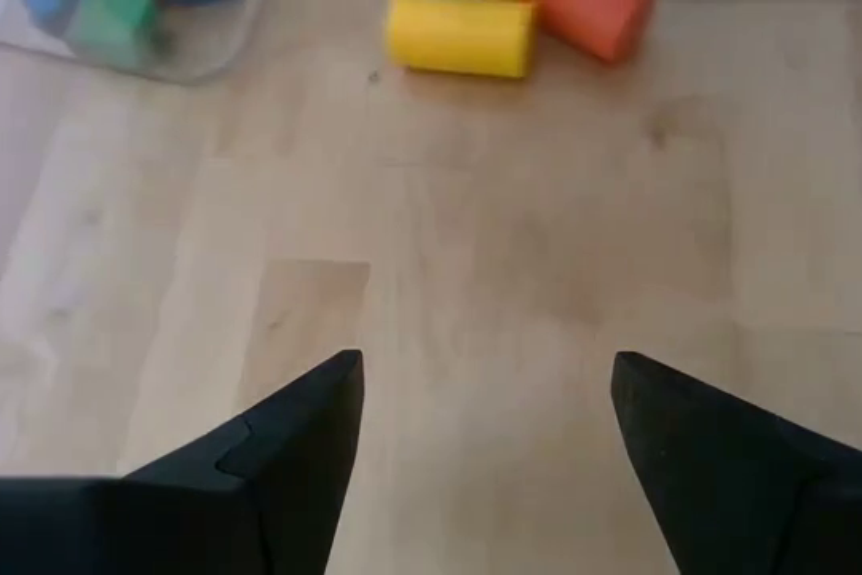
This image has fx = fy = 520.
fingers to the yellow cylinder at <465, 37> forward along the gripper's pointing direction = 6in
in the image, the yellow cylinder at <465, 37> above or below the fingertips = above
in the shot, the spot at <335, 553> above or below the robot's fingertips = below
